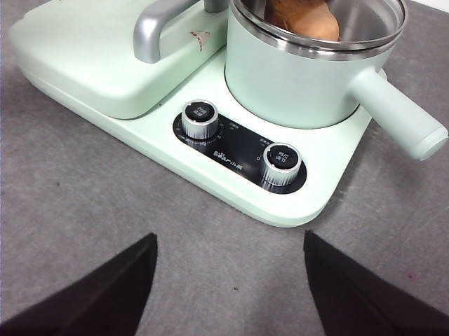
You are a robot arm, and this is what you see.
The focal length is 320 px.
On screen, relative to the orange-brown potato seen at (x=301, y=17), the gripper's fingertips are lower.
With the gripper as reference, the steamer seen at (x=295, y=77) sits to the right.
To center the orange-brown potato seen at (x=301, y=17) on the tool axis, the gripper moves 6.4 centimeters to the right and 9.4 centimeters up.
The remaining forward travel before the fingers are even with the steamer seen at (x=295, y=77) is 16.9 centimeters.
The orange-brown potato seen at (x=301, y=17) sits 24.0 centimeters from the gripper's fingertips.
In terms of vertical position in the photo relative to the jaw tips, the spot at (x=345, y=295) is further down.
